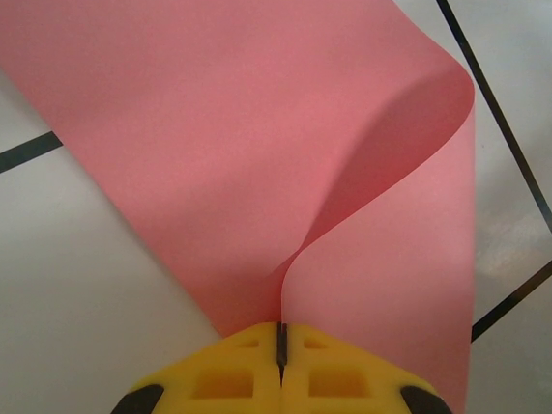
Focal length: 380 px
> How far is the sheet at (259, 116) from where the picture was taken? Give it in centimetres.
9.6
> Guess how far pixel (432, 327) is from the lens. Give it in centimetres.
10.5
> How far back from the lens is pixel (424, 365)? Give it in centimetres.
10.4
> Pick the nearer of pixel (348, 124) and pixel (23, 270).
pixel (23, 270)
